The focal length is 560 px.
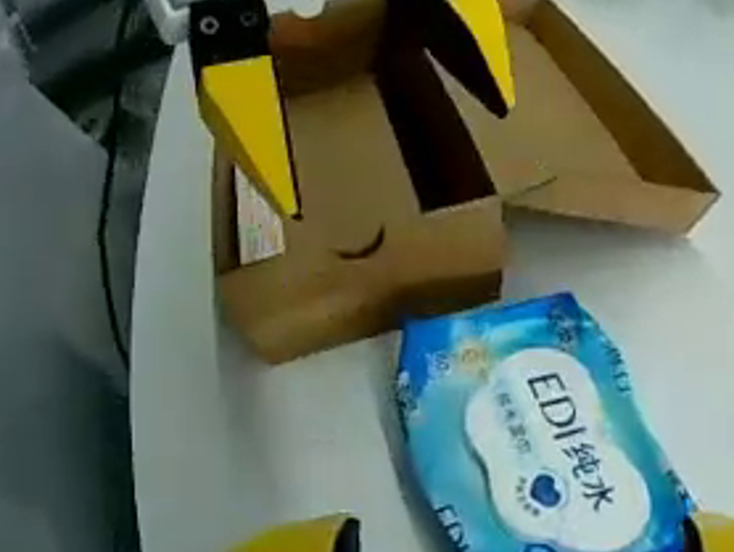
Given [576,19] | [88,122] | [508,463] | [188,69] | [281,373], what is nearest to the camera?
[508,463]

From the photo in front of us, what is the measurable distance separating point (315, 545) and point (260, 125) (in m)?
0.11

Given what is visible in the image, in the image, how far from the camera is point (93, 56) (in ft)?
5.43

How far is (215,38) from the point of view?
0.15m

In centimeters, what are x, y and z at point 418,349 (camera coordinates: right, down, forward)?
(2.6, 3.8, 28.2)

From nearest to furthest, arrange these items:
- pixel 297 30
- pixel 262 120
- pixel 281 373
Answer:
pixel 262 120 → pixel 281 373 → pixel 297 30

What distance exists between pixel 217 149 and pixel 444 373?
0.21 meters

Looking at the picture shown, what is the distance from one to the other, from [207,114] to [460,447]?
181 millimetres

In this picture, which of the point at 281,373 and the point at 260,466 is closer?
the point at 260,466

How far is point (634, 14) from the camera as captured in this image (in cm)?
54.2

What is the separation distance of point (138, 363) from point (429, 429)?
0.732 feet

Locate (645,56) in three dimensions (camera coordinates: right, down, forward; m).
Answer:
(0.272, -0.229, 0.484)

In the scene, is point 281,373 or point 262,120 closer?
point 262,120

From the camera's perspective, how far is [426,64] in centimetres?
38.2

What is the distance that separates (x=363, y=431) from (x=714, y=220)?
0.944 ft

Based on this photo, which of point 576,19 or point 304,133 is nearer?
point 304,133

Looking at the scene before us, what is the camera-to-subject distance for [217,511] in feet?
0.97

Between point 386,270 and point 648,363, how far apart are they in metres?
0.16

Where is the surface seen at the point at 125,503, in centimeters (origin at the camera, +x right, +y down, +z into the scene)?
(-17.2, 14.7, 33.1)

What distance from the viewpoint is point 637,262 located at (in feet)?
1.11

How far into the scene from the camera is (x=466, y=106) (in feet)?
1.10

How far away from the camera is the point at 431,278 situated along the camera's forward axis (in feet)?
1.02

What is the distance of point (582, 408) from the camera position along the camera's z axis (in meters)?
0.25
